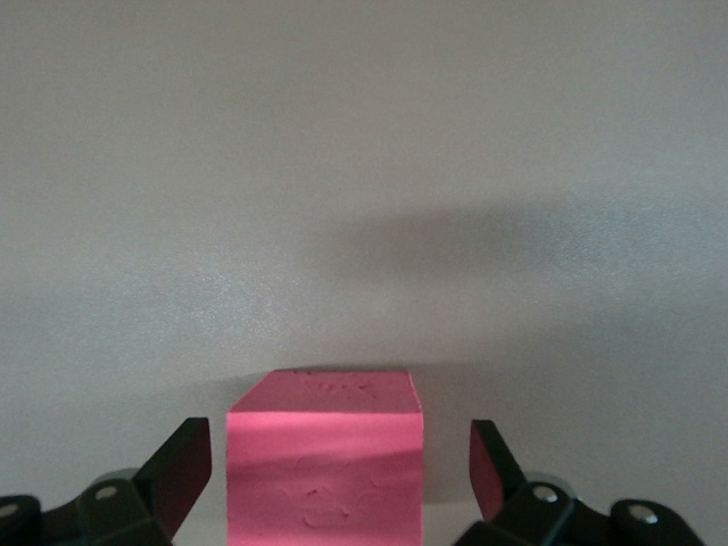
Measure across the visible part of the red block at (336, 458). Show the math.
Actual size ≈ 6.1 cm
Edges: (226, 458), (423, 458)
Size in the image = 423 - 226 = 197 px
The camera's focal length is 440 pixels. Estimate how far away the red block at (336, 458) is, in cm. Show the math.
Distance = focal length · actual size / size in the image = 440 · 6.1 / 197 = 13.6 cm
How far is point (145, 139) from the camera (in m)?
0.196
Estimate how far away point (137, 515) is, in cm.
9.2
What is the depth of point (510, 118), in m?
0.192
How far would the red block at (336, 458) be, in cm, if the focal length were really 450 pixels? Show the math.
Distance = focal length · actual size / size in the image = 450 · 6.1 / 197 = 13.9 cm
